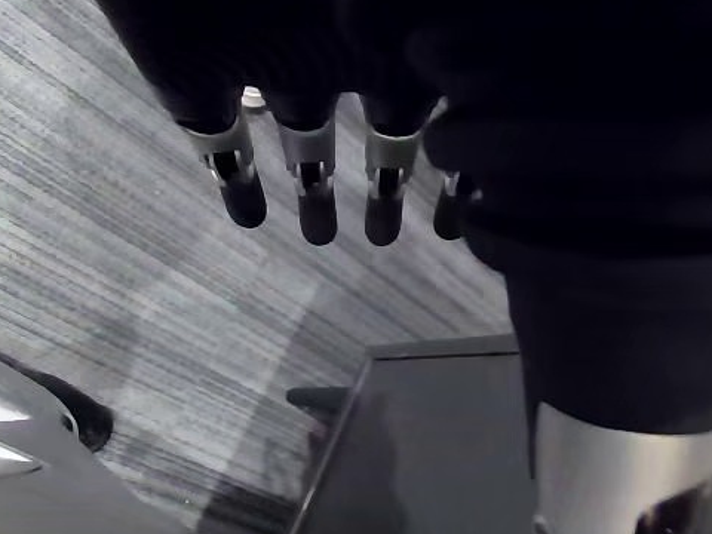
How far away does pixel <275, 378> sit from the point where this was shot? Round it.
Along the camera's viewing axis, pixel <275, 378> is 62 centimetres out.

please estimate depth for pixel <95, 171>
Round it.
The camera depth at pixel <95, 171> is 56 centimetres.

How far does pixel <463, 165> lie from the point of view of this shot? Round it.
In camera coordinates, pixel <463, 165> has a depth of 6 centimetres.

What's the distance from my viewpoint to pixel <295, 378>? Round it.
Measured from the camera, pixel <295, 378> is 63 centimetres away.

